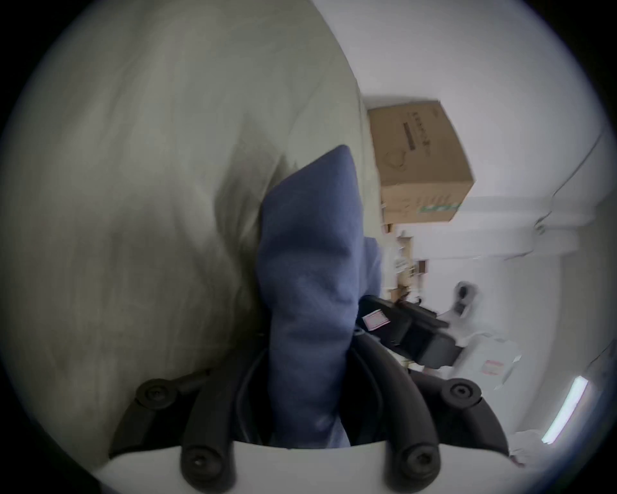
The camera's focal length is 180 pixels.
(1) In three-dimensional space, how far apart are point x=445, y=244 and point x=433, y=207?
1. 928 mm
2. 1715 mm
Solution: 2.
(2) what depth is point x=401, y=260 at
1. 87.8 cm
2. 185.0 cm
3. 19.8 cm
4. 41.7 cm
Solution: 1.
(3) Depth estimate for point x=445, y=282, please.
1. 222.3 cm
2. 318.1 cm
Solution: 1.
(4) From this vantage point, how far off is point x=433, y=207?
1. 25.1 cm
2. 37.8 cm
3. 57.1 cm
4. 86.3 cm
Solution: 4.
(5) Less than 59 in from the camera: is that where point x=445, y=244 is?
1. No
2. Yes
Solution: 1.
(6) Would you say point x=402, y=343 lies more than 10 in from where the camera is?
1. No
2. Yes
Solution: 1.
